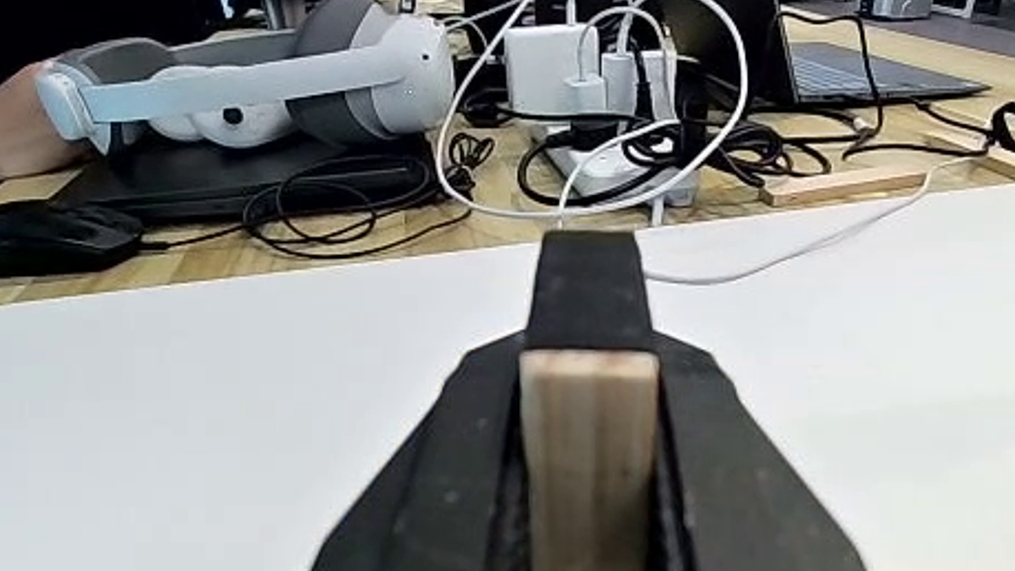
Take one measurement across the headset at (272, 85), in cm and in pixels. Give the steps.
Actual span: about 27.7 cm
Edges: (62, 136), (447, 44)
Span in pixels = sqrt((447 - 62)^2 + (136 - 44)^2) = 396 px
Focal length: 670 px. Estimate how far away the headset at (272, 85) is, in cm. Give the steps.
Distance from the camera = focal length * actual span / span in pixels = 670 * 27.7 / 396 = 46.9 cm
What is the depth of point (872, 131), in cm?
63.4
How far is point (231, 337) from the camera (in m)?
0.33
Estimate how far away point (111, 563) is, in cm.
21.8
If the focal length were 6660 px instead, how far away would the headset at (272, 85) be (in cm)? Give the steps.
Distance from the camera = focal length * actual span / span in pixels = 6660 * 27.7 / 396 = 465.9 cm
